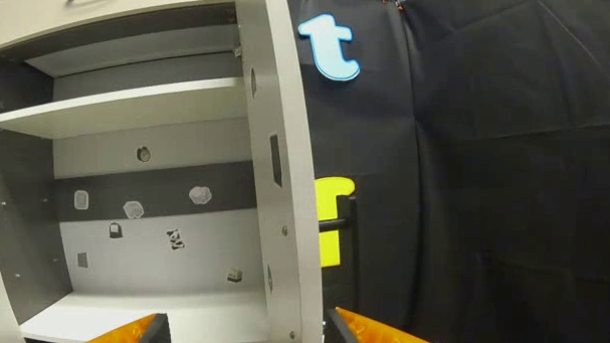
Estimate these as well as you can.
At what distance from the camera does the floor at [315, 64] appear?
The camera can't see the floor from here.
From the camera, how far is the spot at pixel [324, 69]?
It's roughly 30.9 inches from the lens.
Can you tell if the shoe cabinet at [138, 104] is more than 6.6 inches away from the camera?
yep
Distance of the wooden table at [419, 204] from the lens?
I don't see the wooden table anywhere in the frame.
